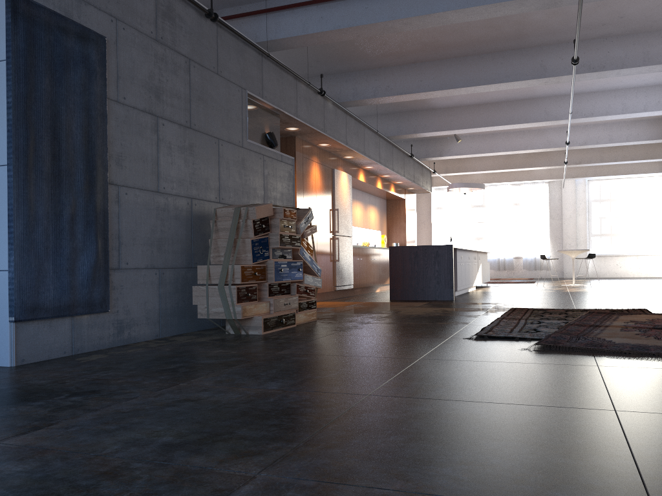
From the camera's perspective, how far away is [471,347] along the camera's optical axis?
4.34 metres

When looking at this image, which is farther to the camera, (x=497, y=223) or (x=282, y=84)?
(x=497, y=223)

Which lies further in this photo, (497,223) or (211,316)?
(497,223)

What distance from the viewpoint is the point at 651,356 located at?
3.77 m

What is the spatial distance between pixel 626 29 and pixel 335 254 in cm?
587

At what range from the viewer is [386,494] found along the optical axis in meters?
1.59

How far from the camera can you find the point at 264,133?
7.37 metres

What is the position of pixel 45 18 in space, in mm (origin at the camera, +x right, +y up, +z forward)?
(-2195, 1716, 4053)

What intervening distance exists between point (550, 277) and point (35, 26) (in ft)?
68.6

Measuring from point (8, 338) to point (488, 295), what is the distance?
29.0 feet

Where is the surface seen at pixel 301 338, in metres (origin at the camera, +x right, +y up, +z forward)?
(-0.47, -0.68, 5.05)

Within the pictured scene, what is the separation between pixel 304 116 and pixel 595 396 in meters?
6.52

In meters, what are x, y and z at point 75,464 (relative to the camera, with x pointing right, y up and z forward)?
(-0.92, -0.67, 1.87)

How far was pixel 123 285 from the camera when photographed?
4.78m

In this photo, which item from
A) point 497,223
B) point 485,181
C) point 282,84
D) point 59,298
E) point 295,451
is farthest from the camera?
point 497,223

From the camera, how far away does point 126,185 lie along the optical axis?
15.9 ft

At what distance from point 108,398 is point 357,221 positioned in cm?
1096

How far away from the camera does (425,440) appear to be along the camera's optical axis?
2.07m

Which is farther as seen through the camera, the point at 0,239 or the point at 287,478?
the point at 0,239

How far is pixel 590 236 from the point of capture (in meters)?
22.1

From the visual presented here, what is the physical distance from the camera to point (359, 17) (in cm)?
676

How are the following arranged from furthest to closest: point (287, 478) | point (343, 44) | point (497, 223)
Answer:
point (497, 223) > point (343, 44) > point (287, 478)

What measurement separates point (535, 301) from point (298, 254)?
4.55m
